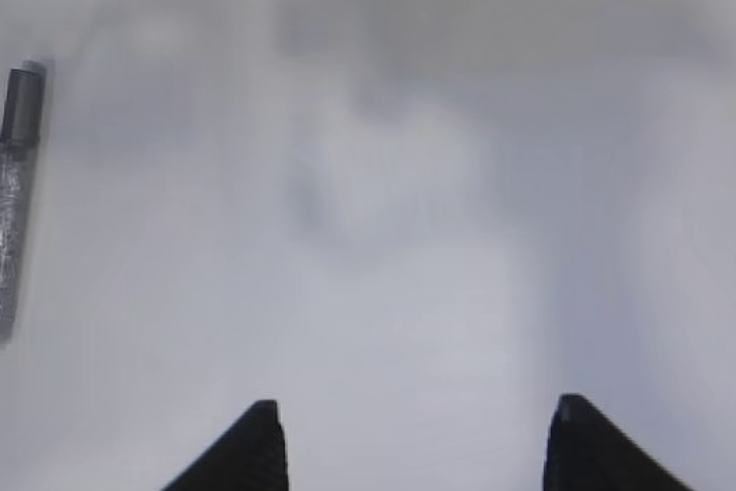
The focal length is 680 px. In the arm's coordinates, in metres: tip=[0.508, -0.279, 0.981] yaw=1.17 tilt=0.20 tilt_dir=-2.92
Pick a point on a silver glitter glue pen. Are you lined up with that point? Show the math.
Silver glitter glue pen: pixel (18, 141)
Spot straight below the gripper: (454, 224)
Offset right in the picture ~ -0.191 m
Offset up in the picture ~ 0.033 m
Picture right, in the arm's axes = (cos(yaw), sin(yaw)) = (cos(1.17), sin(1.17)) = (0.390, 0.921)
Picture up, in the arm's axes = (-sin(yaw), cos(yaw)) = (-0.921, 0.390)
Move = offset right * picture right + offset up * picture up = -0.191 * (0.390, 0.921) + 0.033 * (-0.921, 0.390) = (-0.105, -0.163) m
New position = tip + move = (0.508, -0.279) + (-0.105, -0.163) = (0.403, -0.442) m
Length of the move = sqrt((-0.105)**2 + (-0.163)**2) = 0.194 m
Lined up (within 0.02 m)? 0.194 >= 0.02, so no
